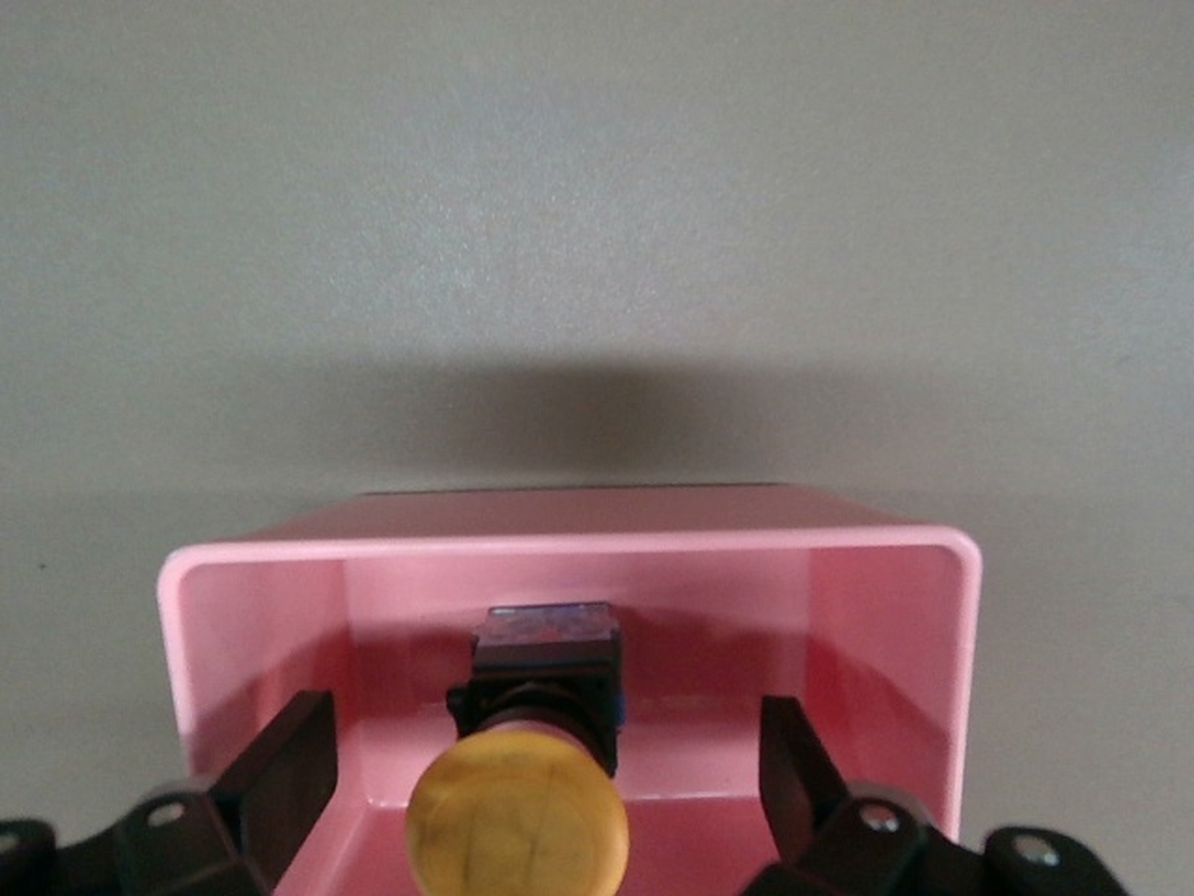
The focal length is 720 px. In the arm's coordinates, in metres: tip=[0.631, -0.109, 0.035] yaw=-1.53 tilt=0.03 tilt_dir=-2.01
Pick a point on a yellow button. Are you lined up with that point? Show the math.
Yellow button: pixel (519, 824)
Where the gripper would land: (554, 713)
Offset right in the image ≈ -0.005 m
Offset up in the image ≈ 0.004 m
Image right, in the arm's axes = (cos(yaw), sin(yaw)) = (cos(-1.53), sin(-1.53)) = (0.041, -0.999)
Image up, in the arm's axes = (-sin(yaw), cos(yaw)) = (0.999, 0.041)
Move = offset right × image right + offset up × image up = -0.005 × (0.041, -0.999) + 0.004 × (0.999, 0.041) = (0.004, 0.005) m
New position = tip + move = (0.631, -0.109) + (0.004, 0.005) = (0.635, -0.104) m
Length of the move = √(0.004² + 0.005²) = 0.006 m
Lined up (within 0.02 m)? 0.006 < 0.02, so yes
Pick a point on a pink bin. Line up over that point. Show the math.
Pink bin: pixel (562, 547)
Where the gripper would land: (554, 713)
Offset right in the image ≈ 0.003 m
Offset up in the image ≈ 0.047 m
Image right, in the arm's axes = (cos(yaw), sin(yaw)) = (cos(-1.53), sin(-1.53)) = (0.041, -0.999)
Image up, in the arm's axes = (-sin(yaw), cos(yaw)) = (0.999, 0.041)
Move = offset right × image right + offset up × image up = 0.003 × (0.041, -0.999) + 0.047 × (0.999, 0.041) = (0.047, -0.001) m
New position = tip + move = (0.631, -0.109) + (0.047, -0.001) = (0.678, -0.110) m
Length of the move = √(0.047² + (-0.001)²) = 0.047 m
Lined up already (within 0.02 m)? 0.047 ≥ 0.02, so no
